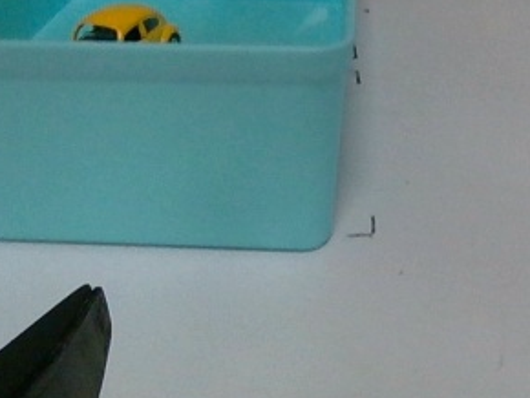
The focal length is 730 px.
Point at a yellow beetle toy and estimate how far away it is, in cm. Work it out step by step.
Position in the image: (127, 26)
Opposite edges: (79, 22), (173, 24)
Size in pixels = sqrt((173 - 79)^2 + (24 - 22)^2) = 94 px
Physical size ≈ 6.3 cm
Depth = focal length * physical size / size in pixels = 730 * 6.3 / 94 = 48.9 cm
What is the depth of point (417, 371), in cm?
28.5
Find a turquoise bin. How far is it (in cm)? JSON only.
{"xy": [90, 137], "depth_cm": 30.2}
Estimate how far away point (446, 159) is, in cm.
41.6
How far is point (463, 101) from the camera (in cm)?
48.3
